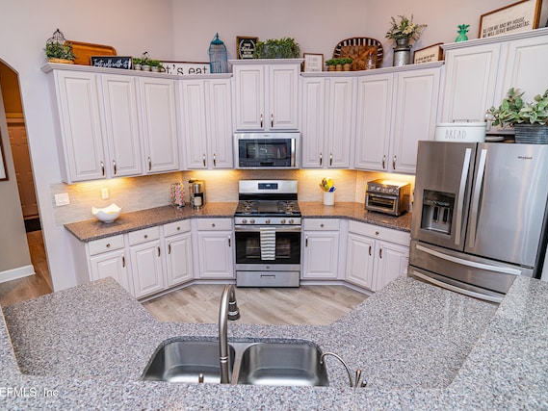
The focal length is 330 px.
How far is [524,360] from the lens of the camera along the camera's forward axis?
1019mm

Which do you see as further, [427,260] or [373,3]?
[373,3]

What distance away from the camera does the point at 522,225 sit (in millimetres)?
2466

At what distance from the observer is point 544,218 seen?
2388 mm

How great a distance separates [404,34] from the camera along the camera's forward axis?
349 centimetres

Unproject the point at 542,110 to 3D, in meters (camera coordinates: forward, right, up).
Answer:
(2.28, 1.79, 0.64)

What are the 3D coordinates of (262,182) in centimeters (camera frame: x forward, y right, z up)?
(428, -16, 30)

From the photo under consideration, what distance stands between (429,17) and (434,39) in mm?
247

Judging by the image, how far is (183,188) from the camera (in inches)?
166

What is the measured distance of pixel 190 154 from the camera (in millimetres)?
3953

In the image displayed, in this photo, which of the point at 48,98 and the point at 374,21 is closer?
the point at 48,98

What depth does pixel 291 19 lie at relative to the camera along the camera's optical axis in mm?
4052

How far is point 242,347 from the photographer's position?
4.82 ft

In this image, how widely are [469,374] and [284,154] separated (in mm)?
3142

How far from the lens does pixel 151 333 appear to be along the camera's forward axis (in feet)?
4.85

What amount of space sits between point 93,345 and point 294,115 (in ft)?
10.3

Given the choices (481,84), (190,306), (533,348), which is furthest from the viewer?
(190,306)

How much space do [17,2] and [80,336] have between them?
3136 mm

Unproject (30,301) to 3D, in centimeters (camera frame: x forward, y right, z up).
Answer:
(169, -130, -51)

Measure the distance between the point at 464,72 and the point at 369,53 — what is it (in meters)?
1.16

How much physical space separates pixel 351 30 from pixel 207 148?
228cm

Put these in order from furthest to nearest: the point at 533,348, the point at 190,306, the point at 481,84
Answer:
the point at 190,306
the point at 481,84
the point at 533,348

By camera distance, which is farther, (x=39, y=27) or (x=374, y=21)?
(x=374, y=21)
